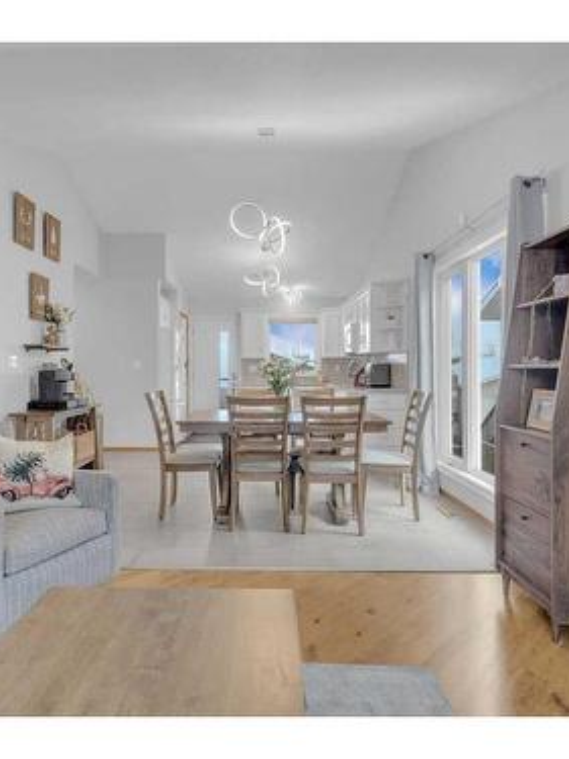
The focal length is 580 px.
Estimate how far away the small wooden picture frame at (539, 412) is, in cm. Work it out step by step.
Opposite edges: (544, 389), (538, 430)
Actual span ≈ 18.9 cm
Span in the image = √((544 − 538)² + (430 − 389)²) = 41 px
Depth = focal length × actual span / span in the image = 580 × 18.9 / 41 = 267.4 cm
